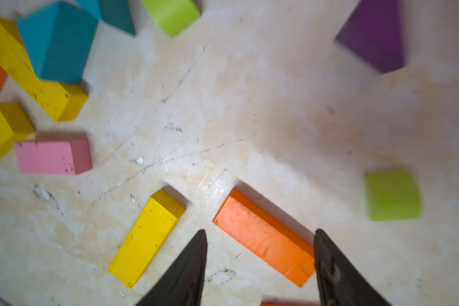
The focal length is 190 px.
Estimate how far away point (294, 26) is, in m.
0.14
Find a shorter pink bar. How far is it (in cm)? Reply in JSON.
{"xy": [44, 157], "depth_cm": 16.5}
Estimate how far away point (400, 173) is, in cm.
14.1
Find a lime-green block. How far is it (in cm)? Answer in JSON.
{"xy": [170, 5], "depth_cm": 13.1}
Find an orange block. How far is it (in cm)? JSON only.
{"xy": [260, 232], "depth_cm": 14.8}
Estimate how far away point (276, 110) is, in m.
0.15
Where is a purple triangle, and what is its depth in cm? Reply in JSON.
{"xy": [371, 31], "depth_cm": 10.7}
